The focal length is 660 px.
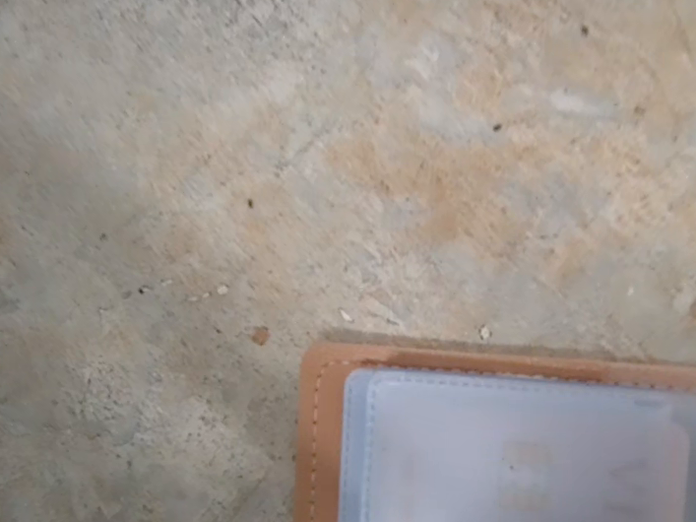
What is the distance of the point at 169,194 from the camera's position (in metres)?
0.155

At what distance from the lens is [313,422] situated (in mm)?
136

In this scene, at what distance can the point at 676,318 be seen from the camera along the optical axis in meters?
0.110

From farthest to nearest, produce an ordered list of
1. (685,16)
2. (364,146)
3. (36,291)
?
(36,291) → (364,146) → (685,16)

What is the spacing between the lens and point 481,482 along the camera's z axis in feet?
0.385

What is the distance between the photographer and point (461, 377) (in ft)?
0.400

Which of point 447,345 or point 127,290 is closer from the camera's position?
point 447,345

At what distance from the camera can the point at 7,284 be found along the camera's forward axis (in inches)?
6.70

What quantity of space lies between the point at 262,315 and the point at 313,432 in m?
0.025

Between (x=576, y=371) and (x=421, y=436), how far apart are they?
0.032 m

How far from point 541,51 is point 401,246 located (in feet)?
0.139

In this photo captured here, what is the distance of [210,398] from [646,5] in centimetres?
11.1

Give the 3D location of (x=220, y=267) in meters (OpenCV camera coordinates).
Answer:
(-0.025, 0.003, 0.149)

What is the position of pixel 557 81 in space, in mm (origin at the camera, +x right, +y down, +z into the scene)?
(39, -30, 124)

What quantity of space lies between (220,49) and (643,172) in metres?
0.089

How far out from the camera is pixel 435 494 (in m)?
0.121

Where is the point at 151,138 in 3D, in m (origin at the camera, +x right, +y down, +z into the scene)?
(-0.039, -0.022, 0.158)

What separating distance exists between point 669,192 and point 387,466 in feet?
0.232

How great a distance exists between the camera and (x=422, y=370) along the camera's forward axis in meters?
0.126

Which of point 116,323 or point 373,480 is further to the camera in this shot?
point 116,323

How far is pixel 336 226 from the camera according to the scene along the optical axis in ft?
0.455

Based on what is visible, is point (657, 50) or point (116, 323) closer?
point (657, 50)

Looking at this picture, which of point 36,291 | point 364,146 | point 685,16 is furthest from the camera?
point 36,291
